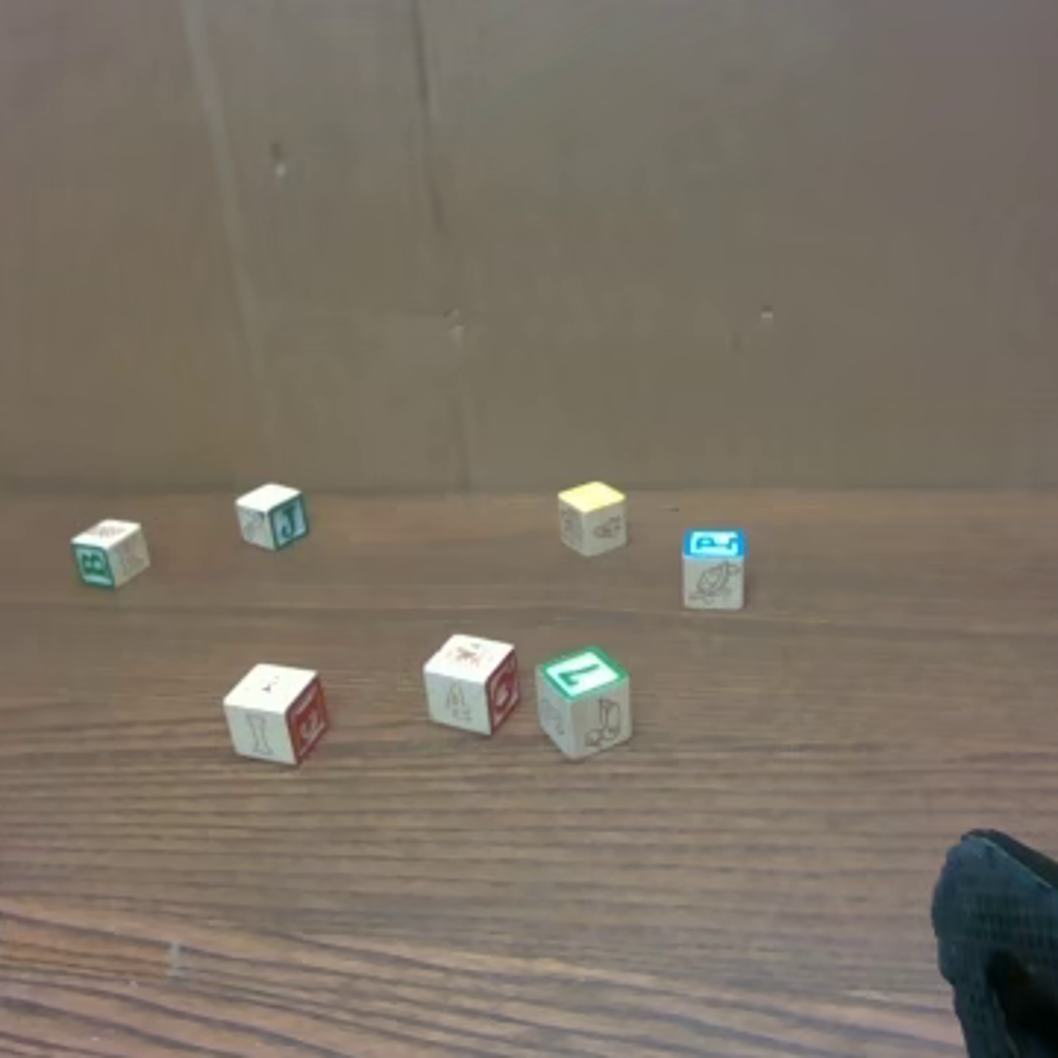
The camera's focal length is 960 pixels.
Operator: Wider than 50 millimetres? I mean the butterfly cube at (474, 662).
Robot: no
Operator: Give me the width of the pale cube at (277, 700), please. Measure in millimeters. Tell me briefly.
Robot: I'd say 42 millimetres.
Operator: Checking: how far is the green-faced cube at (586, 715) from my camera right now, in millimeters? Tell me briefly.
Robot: Maybe 384 millimetres.
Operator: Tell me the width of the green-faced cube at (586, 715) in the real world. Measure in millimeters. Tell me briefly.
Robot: Just about 36 millimetres.
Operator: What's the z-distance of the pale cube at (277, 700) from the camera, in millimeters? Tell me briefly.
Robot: It's roughly 400 millimetres from the lens.
